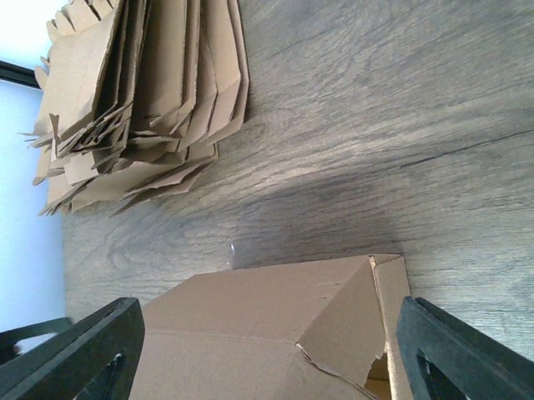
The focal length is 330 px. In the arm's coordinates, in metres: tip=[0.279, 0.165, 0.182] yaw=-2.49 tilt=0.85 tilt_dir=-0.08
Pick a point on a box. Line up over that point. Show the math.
Box: at (295, 331)
Going straight down, the gripper lands at: (431, 266)
Gap right in the image ≈ -0.020 m
Gap up in the image ≈ -0.016 m
Image right, in the arm's axes = (cos(yaw), sin(yaw)) = (cos(-2.49), sin(-2.49)) = (-0.795, -0.606)
Image up, in the arm's axes = (-sin(yaw), cos(yaw)) = (0.606, -0.795)
Move = gap right × image right + gap up × image up = -0.020 × (-0.795, -0.606) + (-0.016) × (0.606, -0.795) = (0.006, 0.025) m
New position = tip + move = (0.279, 0.165) + (0.006, 0.025) = (0.285, 0.190) m
Length of the move = √(0.006² + 0.025²) = 0.026 m
Already lined up (within 0.02 m)? 0.026 ≥ 0.02, so no
